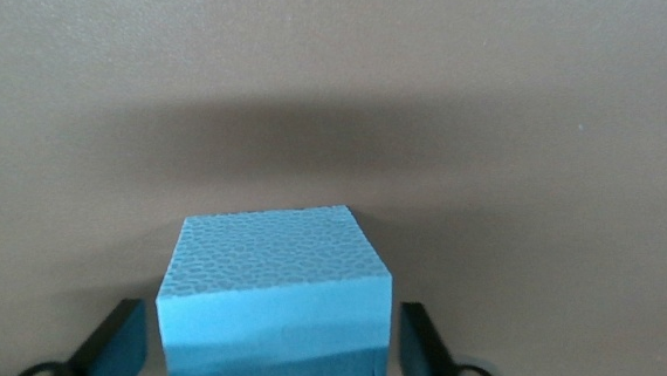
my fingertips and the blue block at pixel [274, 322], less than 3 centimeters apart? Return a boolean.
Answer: false
